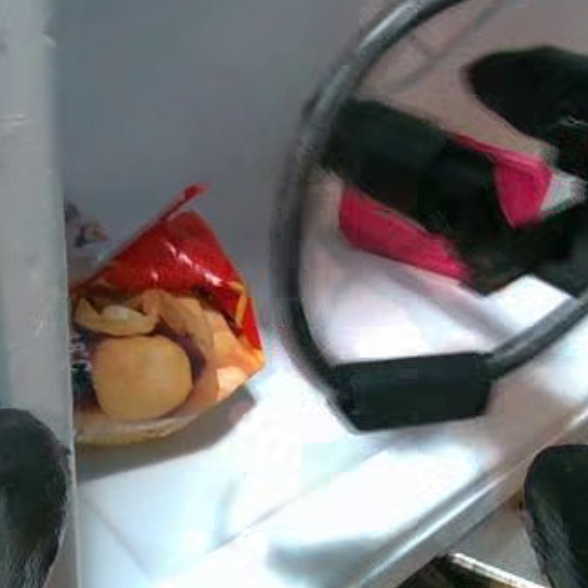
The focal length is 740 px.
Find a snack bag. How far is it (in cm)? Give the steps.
Position in the image: (164, 334)
Edges: (116, 257), (187, 421)
Apparent span = √((187 − 116)² + (421 − 257)²) = 179 px
True span ≈ 5.8 cm
Distance = focal length × true span / apparent span = 740 × 5.8 / 179 = 24.0 cm
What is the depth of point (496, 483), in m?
0.273
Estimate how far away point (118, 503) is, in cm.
22.9
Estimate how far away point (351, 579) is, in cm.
22.4
